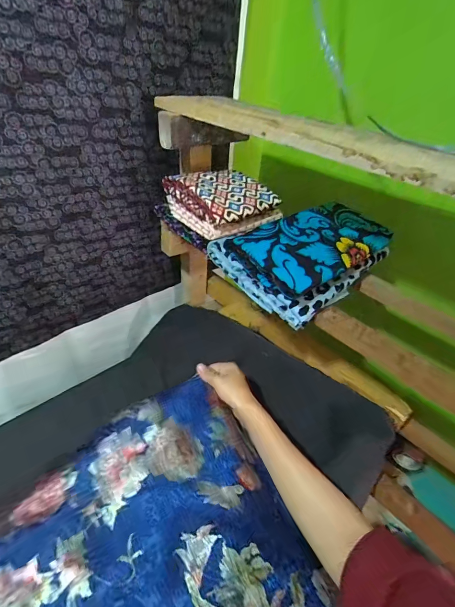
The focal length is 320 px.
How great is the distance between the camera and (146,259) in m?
0.790

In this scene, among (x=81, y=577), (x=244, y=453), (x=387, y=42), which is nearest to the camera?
(x=81, y=577)

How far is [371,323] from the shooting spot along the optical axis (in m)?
0.612

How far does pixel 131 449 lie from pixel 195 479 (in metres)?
0.085

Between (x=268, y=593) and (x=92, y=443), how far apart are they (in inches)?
9.85

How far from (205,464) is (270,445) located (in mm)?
98

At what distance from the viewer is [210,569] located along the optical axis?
32.9 centimetres

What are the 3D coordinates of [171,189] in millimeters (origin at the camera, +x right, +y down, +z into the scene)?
(-102, -208, 589)

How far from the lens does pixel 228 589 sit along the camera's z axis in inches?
12.58

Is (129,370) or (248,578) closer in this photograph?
(248,578)

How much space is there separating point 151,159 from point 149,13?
0.229 meters

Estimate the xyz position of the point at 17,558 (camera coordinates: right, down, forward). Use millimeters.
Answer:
(-200, 243, 307)

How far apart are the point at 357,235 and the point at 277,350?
28.8 cm

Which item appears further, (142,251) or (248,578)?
(142,251)

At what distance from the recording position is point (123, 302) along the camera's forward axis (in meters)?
0.814

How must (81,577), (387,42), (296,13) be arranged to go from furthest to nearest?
1. (296,13)
2. (387,42)
3. (81,577)

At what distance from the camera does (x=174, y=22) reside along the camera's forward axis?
1.857 ft

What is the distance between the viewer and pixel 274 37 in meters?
0.736

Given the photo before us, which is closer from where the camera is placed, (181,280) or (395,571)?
(395,571)

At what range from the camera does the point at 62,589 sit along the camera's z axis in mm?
293

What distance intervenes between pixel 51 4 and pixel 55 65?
0.232 ft

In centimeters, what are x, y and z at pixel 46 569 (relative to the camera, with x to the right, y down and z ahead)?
(-16.9, 24.9, 30.1)

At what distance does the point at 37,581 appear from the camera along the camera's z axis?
29.4 centimetres
